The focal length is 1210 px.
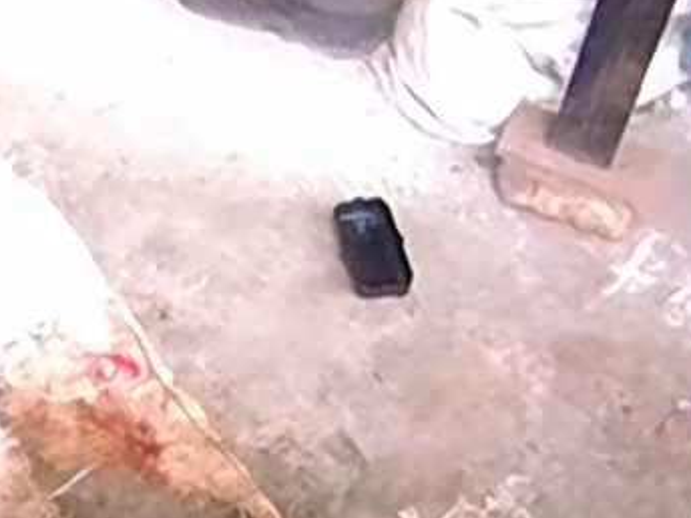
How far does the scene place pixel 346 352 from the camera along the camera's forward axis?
3.294ft

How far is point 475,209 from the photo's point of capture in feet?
3.684

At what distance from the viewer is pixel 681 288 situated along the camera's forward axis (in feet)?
3.515

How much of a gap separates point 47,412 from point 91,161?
29.7cm

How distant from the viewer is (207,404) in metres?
0.954

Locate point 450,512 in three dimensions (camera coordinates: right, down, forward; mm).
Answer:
(75, 188, 906)

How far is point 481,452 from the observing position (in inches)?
37.24

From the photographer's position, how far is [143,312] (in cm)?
101.2

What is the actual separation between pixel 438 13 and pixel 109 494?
0.527 meters

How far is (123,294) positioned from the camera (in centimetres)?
102.5

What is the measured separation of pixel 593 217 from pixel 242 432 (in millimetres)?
371

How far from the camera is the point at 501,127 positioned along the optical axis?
1.163 metres

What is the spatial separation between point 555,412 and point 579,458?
0.045 m

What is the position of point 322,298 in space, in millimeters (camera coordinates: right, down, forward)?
(-22, 34, 1040)

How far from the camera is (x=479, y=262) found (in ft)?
3.539

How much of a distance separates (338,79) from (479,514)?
19.73 inches

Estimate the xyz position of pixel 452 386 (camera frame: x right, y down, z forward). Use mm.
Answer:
(82, 103, 988)

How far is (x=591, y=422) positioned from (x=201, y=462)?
303mm
